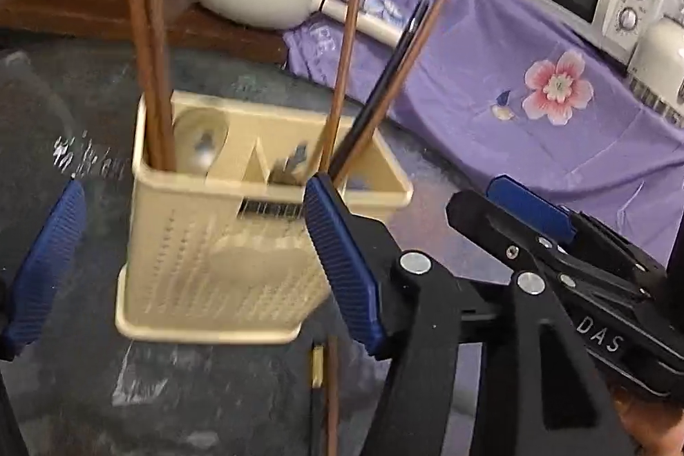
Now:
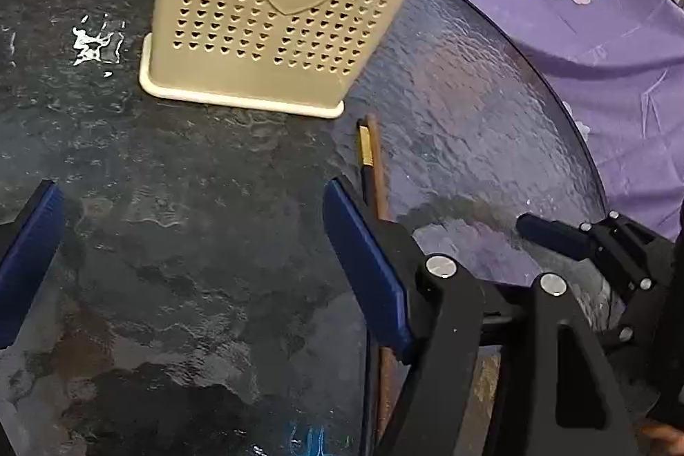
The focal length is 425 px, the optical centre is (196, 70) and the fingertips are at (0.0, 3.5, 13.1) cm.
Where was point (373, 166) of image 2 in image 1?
[325, 386]
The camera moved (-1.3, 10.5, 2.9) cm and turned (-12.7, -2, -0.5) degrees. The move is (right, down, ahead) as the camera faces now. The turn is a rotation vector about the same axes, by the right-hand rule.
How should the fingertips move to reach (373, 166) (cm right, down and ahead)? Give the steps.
Match in image 1: (325, 386)
Lens distortion: too large to triangulate
Depth ≈ 23.6 cm
Right of the camera ≈ 10.7 cm
Down from the camera ≈ 5.8 cm
From the fingertips = (right, down, depth) - fingertips = (10.7, 5.8, 23.6) - (0.0, 3.5, 13.1) = (10.7, 2.3, 10.5) cm
Between the fingers? no
